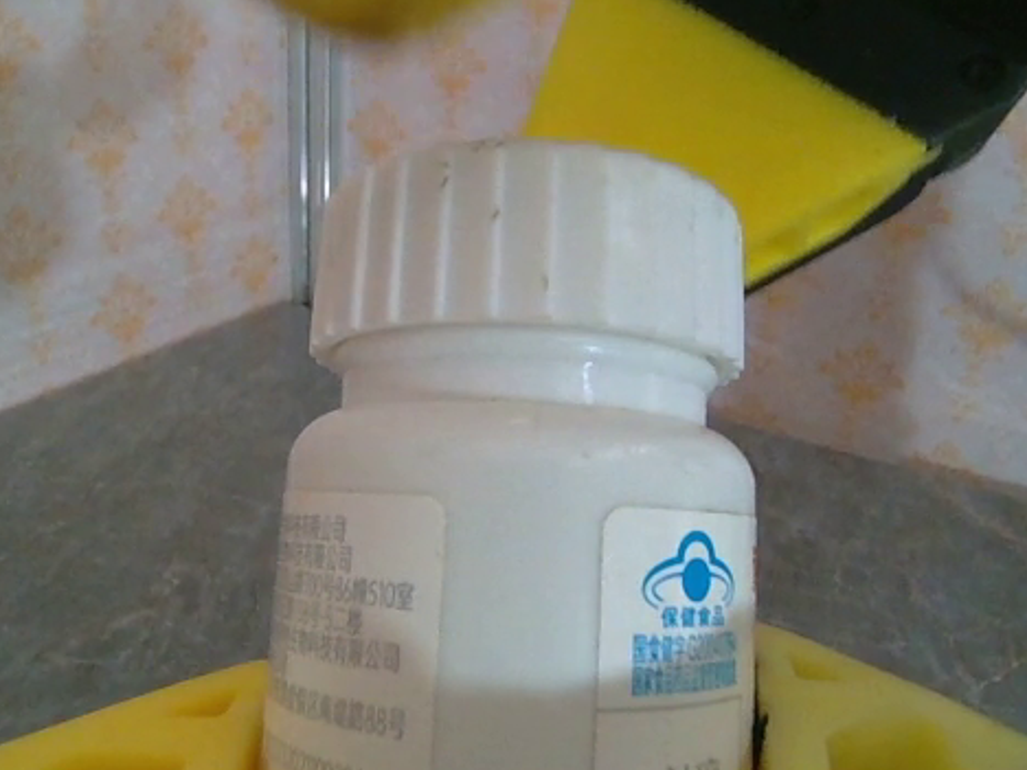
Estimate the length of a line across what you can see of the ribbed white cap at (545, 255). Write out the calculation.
True size ≈ 3.6 cm
Endpoints: (321, 243), (739, 266)
Size in the image = sqrt((739 - 321)^2 + (266 - 243)^2) = 419 px
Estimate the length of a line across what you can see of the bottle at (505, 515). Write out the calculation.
True size ≈ 3.8 cm
Endpoints: (284, 515), (753, 515)
Size in the image = 753 - 284 = 469 px
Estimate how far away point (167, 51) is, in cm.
62.0
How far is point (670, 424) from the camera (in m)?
0.068
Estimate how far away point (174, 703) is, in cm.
7.6
